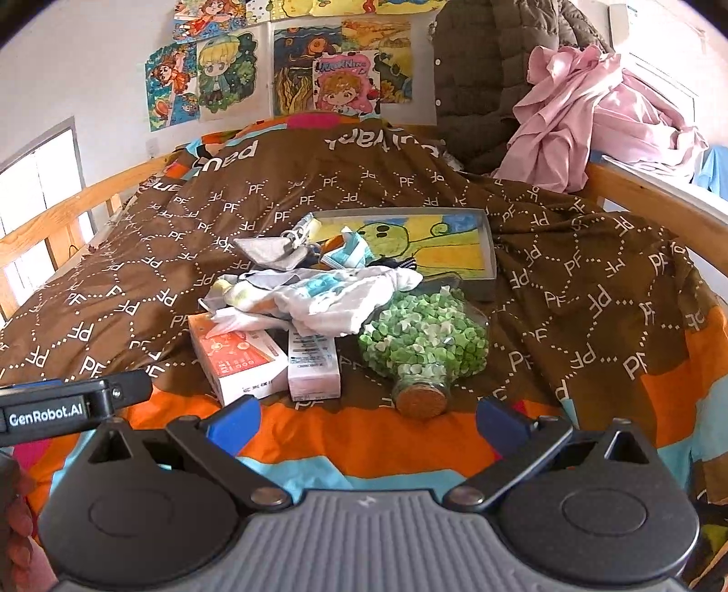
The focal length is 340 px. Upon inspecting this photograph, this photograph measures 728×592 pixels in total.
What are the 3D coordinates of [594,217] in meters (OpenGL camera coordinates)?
(0.303, 0.132, -0.366)

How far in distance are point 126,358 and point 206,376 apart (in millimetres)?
124

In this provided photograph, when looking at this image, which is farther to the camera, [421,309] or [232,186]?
[232,186]

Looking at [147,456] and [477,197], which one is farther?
[477,197]

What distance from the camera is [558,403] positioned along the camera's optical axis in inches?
10.68

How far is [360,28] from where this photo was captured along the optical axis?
36.23 inches

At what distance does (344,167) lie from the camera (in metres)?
0.740

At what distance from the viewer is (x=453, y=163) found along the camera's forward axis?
873 mm

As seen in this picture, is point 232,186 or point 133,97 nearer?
point 232,186

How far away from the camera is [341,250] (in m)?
0.488

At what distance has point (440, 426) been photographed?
0.961ft

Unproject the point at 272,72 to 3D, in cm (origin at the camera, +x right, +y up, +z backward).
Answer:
(-36.5, 92.7, -99.8)

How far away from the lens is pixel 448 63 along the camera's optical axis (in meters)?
0.775

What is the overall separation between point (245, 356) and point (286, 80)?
1.179 metres

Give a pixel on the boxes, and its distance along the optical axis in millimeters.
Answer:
(246, 360), 320 millimeters

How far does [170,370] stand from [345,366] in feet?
0.658

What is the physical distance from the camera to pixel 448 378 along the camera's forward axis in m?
0.312

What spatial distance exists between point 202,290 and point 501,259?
471 mm
